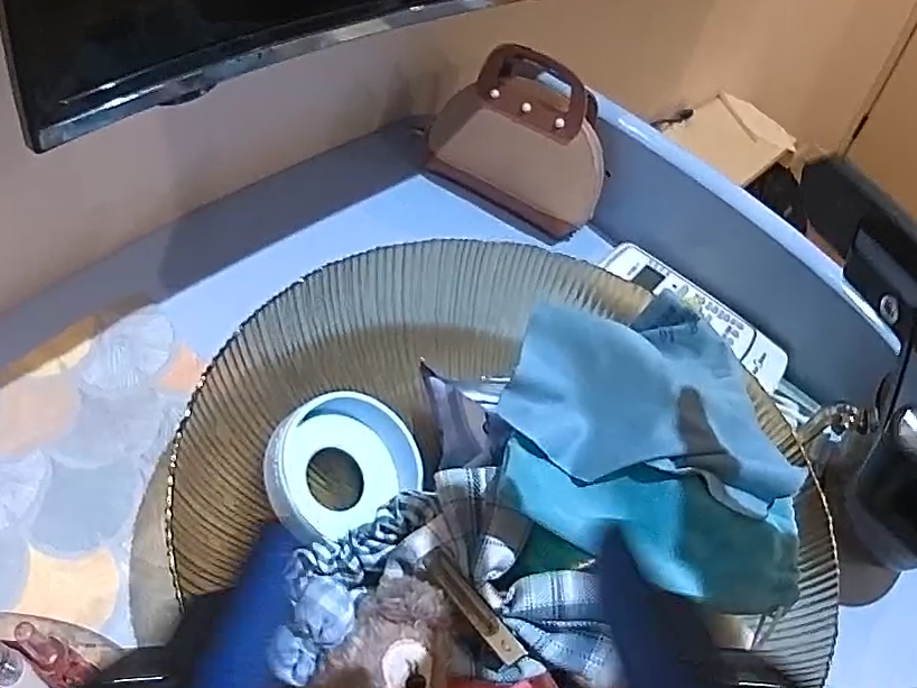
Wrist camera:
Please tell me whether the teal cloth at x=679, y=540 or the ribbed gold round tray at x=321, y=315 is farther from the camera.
The ribbed gold round tray

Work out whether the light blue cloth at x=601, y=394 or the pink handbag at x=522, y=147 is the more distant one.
The pink handbag

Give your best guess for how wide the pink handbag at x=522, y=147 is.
10.8cm

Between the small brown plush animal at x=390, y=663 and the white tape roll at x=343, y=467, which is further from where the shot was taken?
The white tape roll

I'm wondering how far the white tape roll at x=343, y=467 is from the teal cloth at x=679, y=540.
14.5cm

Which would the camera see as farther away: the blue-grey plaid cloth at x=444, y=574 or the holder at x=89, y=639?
The blue-grey plaid cloth

